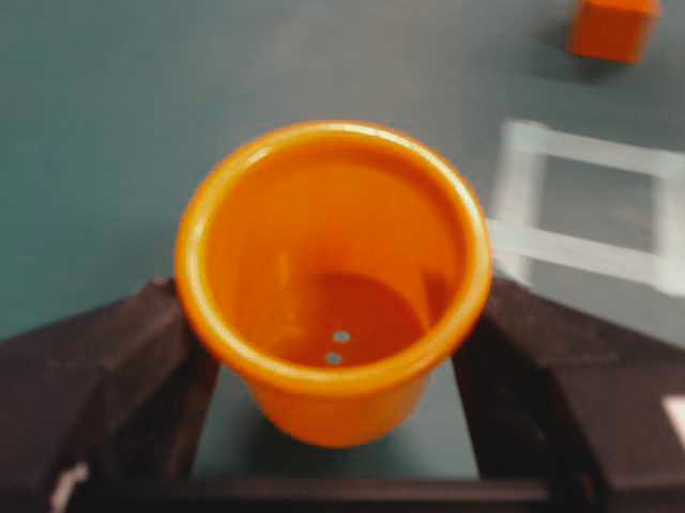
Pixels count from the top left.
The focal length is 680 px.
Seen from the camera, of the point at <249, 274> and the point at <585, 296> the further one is the point at <585, 296>.
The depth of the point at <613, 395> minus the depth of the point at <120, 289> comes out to -12.4 cm.
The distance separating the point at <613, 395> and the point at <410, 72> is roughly 20.7 cm.
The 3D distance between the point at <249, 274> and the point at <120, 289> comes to 7.2 cm.
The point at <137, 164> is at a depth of 23.8 cm.
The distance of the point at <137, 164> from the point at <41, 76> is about 6.9 cm.
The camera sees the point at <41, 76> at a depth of 27.0 cm.
